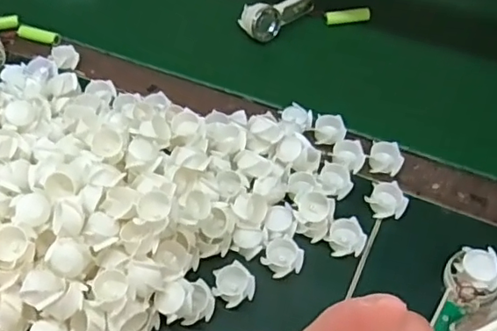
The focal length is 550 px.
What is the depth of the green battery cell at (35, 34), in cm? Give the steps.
Edge pixels: (17, 29), (59, 40)
Actual size ≈ 5.0 cm
Size in the image = √((59 − 17)² + (40 − 29)²) = 43 px
Depth = focal length × actual size / size in the image = 550 × 5.0 / 43 = 64.0 cm
